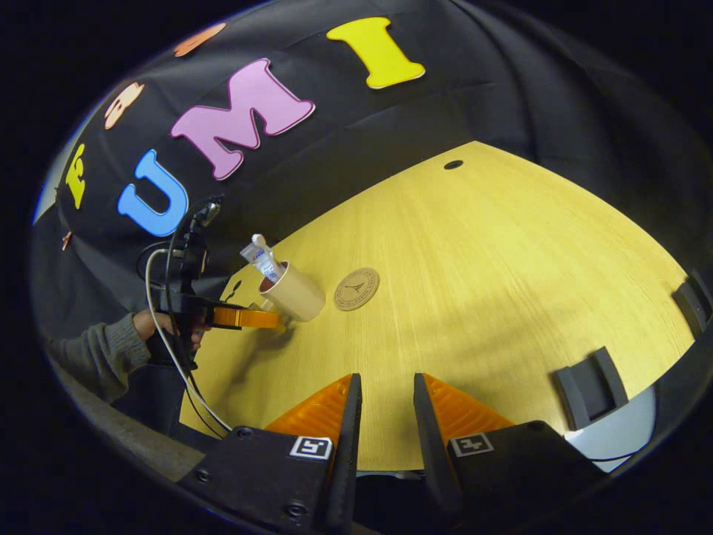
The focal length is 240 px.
The distance between the lens and the spot at pixel 388,283 is 36cm.
The spot at pixel 514,290 appears at a camera distance of 22cm.
The difference in camera distance, the spot at pixel 235,288 minus the spot at pixel 300,115, is 35cm.
Straight-line distance, the spot at pixel 274,196 to the spot at pixel 402,181: 40cm.
From the lens, the spot at pixel 274,196 is about 71cm away.
Relative to the camera, the spot at pixel 402,181 sits at a depth of 63cm.
